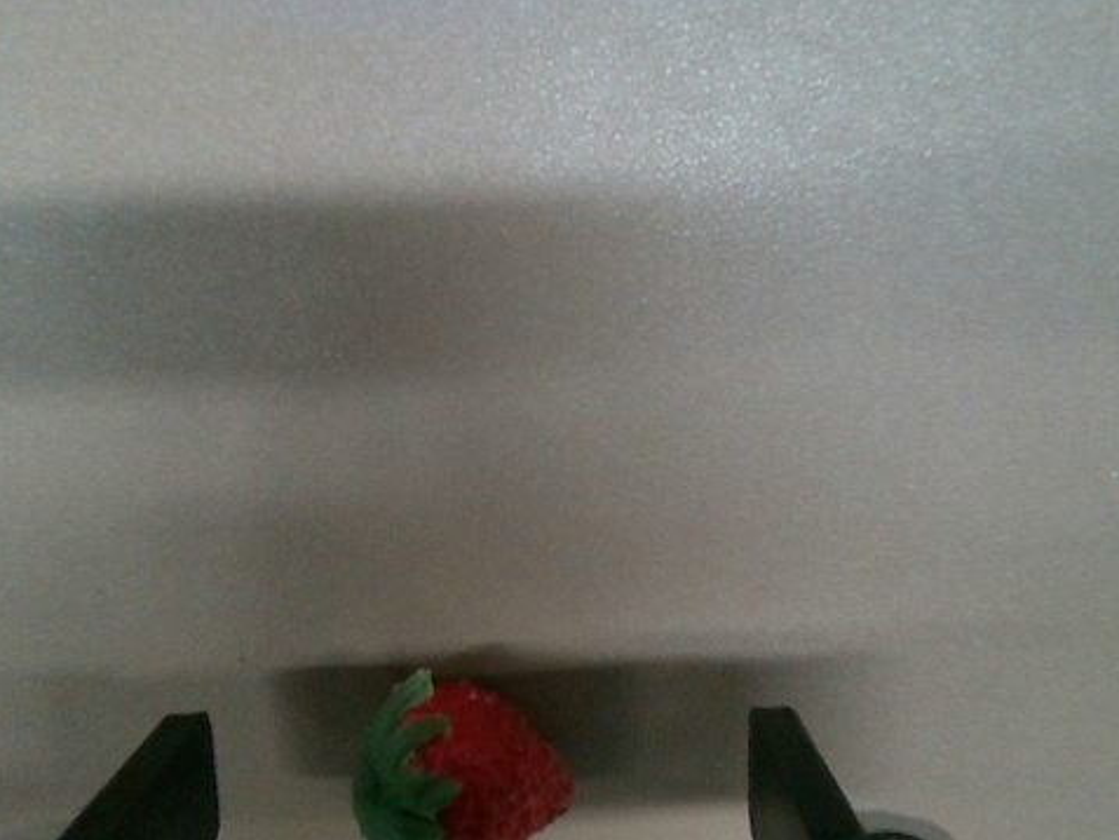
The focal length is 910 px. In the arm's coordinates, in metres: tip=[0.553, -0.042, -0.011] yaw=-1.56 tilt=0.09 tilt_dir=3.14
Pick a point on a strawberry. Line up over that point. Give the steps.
Strawberry: pixel (460, 780)
Going straight down, the gripper lands at: (483, 726)
Gap right in the image: about -0.002 m
Gap up in the image: about 0.004 m
Image right, in the arm's axes = (cos(yaw), sin(yaw)) = (cos(-1.56), sin(-1.56)) = (0.011, -1.000)
Image up, in the arm's axes = (-sin(yaw), cos(yaw)) = (1.000, 0.011)
Move = gap right * image right + gap up * image up = -0.002 * (0.011, -1.000) + 0.004 * (1.000, 0.011) = (0.004, 0.002) m
Target = tip + move = (0.553, -0.042) + (0.004, 0.002) = (0.557, -0.040) m
Length of the move = sqrt(0.004^2 + 0.002^2) = 0.004 m
Lined up before moving (within 0.02 m)? 0.004 < 0.02, so yes
